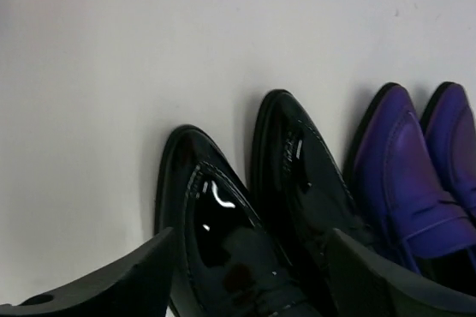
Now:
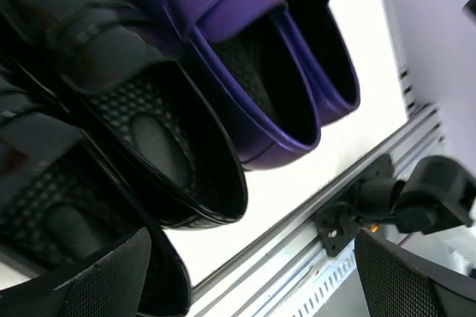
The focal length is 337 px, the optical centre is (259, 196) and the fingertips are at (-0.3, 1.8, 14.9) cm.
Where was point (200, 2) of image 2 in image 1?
[413, 227]
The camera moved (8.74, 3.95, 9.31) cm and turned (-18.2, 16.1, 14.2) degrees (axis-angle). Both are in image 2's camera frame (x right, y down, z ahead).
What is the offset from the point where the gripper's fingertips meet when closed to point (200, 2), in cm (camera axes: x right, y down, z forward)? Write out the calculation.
In image 1: (413, 227)
Lens distortion: small
Without the rotation = (413, 227) rotated by (18.2, -16.1, -14.2) degrees = (302, 95)
Disparity in x = 302 - 200 = 102 px
Pixels from centre = 302 - 259 = 43 px
Depth = (focal length * move right - pixels from centre * move ahead) / disparity = (337 * 8.74 - 43 * 9.31) / 102 = (2945.38 - 400.33) / 102 = 2545.05 / 102 = 25.0 cm
Right of the camera = (x - centre x) * depth / focal length = (200 - 259) * 25.0 / 337 = -4.4 cm
Down from the camera = (y - centre y) * depth / focal length = (2 - 196) * 25.0 / 337 = -14.4 cm
Offset = (right, down, depth) - fingertips = (-4.4, -14.4, 25.0) - (-0.3, 1.8, 14.9) = (-4.1, -16.2, 10.1) cm
Between the fingers? no
